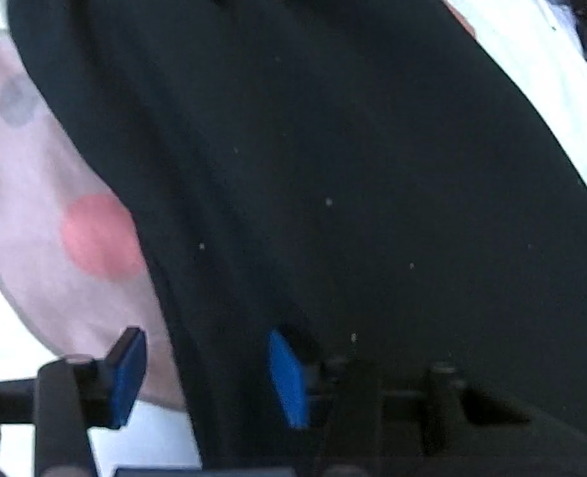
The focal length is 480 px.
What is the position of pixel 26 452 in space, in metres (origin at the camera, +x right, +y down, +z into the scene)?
(-0.100, 0.085, 0.151)

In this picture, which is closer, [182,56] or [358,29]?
[182,56]

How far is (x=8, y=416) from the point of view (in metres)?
0.082

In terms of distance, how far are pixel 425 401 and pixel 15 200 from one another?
164 mm

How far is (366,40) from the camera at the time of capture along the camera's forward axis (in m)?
0.226

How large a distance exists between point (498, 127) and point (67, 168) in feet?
0.703

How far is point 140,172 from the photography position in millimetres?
161

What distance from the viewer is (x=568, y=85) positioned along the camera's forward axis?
1.276 feet

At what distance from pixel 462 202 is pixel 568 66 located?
0.989 feet

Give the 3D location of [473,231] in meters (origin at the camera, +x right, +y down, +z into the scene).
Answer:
(0.089, -0.003, 0.224)

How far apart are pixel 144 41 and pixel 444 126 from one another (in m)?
0.150

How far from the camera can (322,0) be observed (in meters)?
0.217

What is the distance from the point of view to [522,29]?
1.235 ft

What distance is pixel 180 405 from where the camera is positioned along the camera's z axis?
178 millimetres

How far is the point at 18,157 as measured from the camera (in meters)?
0.170

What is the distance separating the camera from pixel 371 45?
0.227 meters

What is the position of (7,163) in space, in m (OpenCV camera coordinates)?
(-0.116, -0.031, 0.168)

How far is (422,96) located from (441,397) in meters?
0.179

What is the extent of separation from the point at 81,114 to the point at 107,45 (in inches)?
1.35

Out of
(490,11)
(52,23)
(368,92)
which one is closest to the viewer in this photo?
(52,23)

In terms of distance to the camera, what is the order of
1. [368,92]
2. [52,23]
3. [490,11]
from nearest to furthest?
[52,23] → [368,92] → [490,11]

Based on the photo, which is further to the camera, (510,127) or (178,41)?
(510,127)

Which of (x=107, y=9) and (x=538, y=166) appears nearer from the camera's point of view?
(x=107, y=9)
